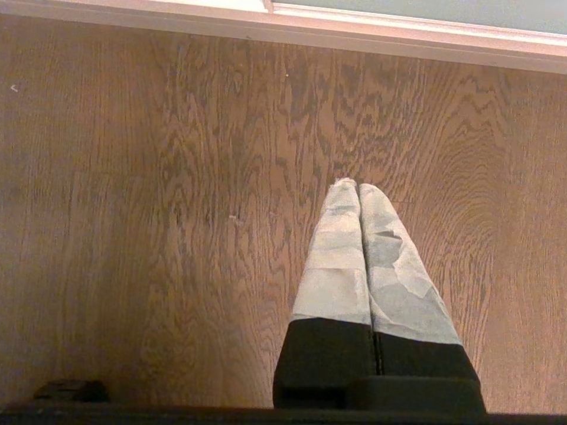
point column 531, row 48–point column 549, row 252 distance (mm) ... 297
point column 244, row 193 distance to camera (mm) ... 567
measured depth of point column 393, row 112 (mm) ... 545
point-to-point distance point column 241, row 143–point column 160, row 229 (mm) ... 175
lens-to-point column 531, row 48 distance (mm) ... 477
